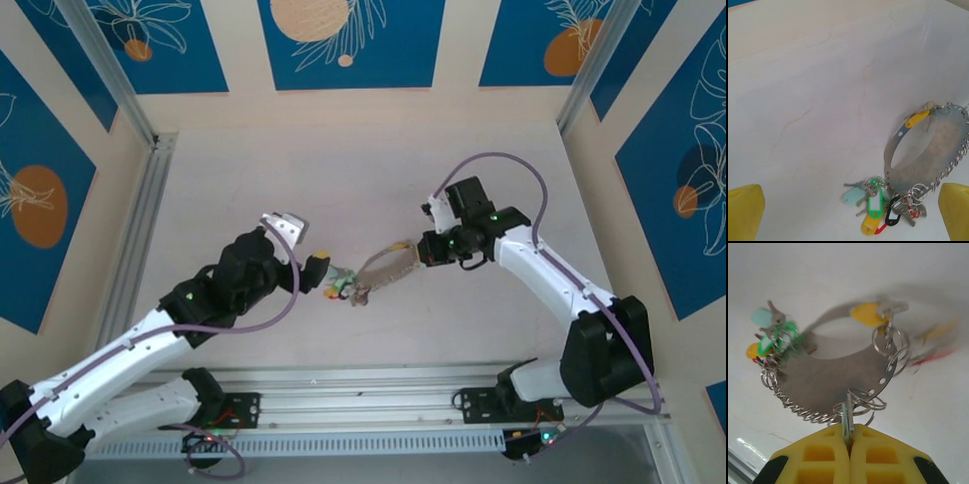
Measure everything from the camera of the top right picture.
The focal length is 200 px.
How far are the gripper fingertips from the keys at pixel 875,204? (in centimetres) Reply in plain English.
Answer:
Looks like 23.5 centimeters.
